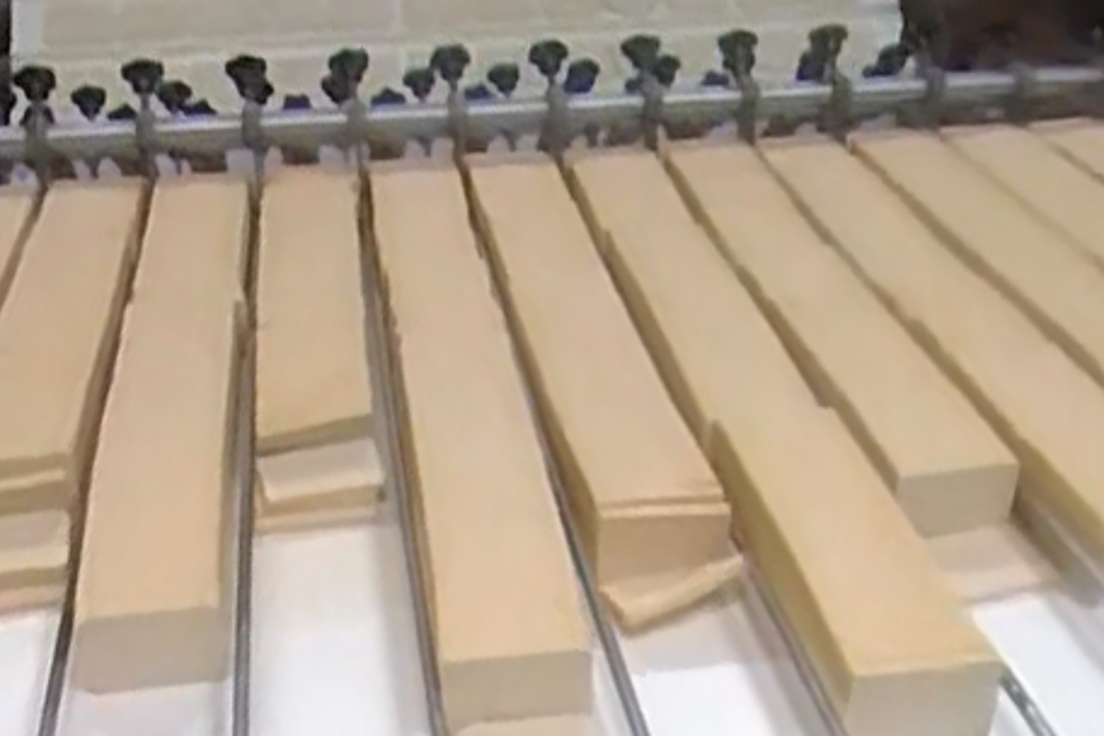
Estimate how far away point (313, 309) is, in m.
1.067
